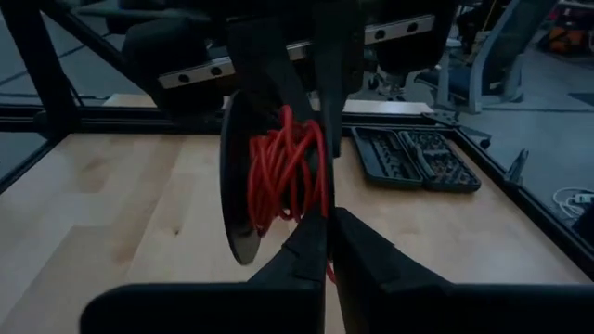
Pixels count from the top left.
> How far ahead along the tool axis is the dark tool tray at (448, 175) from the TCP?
approximately 0.337 m
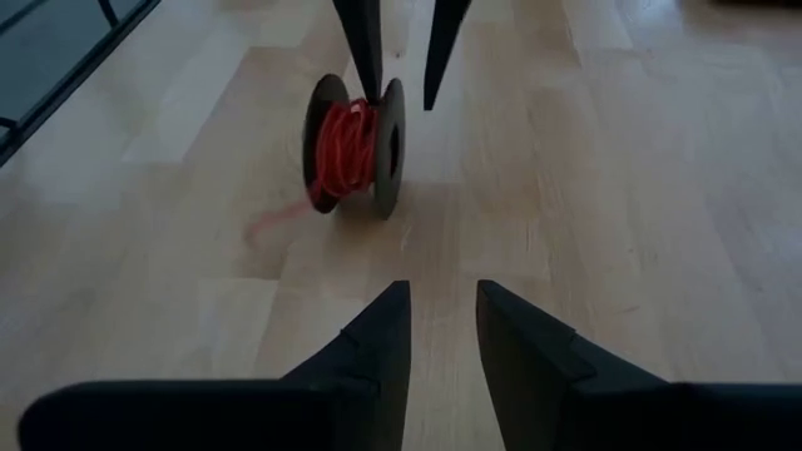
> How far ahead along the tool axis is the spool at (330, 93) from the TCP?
approximately 0.106 m
